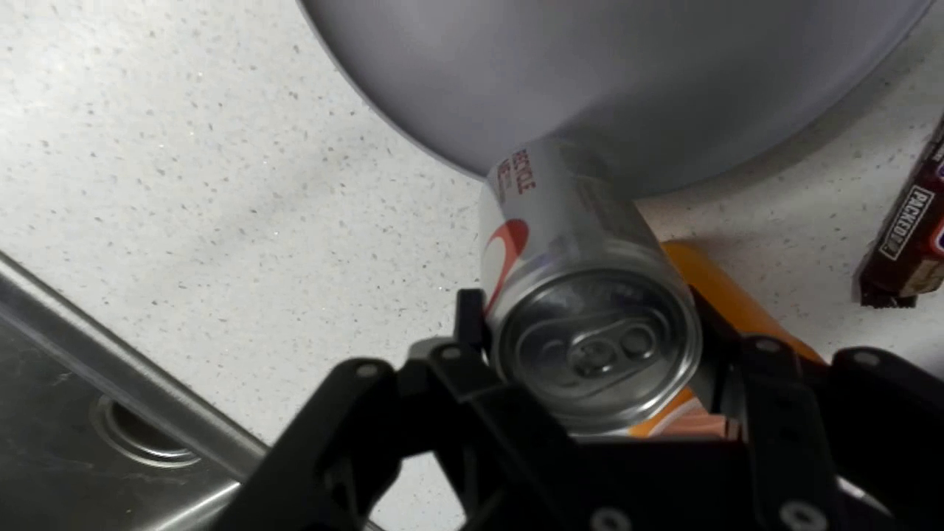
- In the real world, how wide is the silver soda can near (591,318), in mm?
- around 53 mm
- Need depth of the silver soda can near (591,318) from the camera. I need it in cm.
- around 13.9 cm
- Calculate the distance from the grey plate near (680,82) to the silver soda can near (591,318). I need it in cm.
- around 14.8 cm
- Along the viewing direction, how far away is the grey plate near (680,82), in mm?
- around 238 mm
